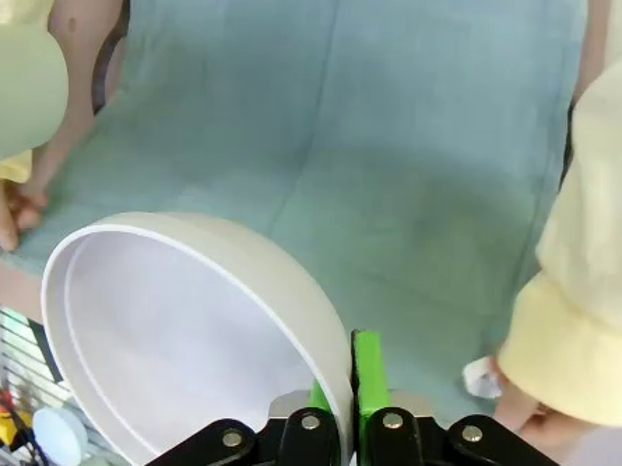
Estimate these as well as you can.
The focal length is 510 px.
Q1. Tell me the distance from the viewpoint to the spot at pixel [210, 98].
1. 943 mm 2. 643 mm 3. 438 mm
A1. 3

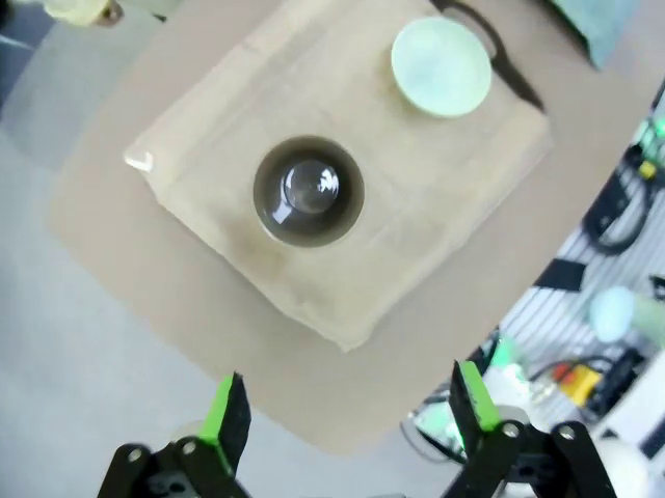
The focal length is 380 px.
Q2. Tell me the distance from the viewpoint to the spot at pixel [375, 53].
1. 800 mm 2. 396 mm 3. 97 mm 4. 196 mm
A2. 2

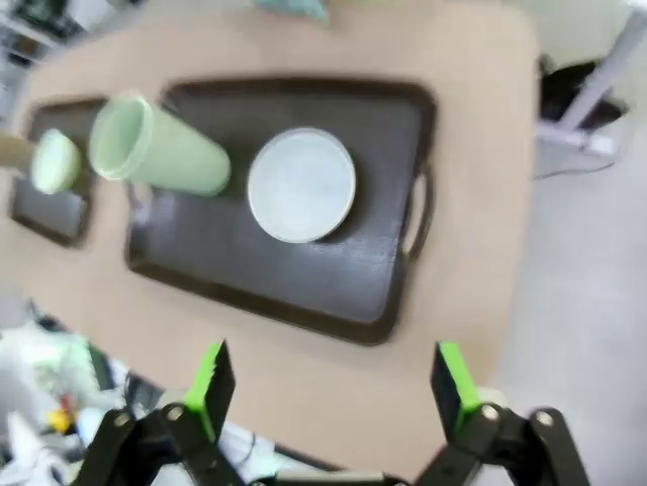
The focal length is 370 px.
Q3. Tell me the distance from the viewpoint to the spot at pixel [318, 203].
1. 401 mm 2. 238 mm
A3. 1

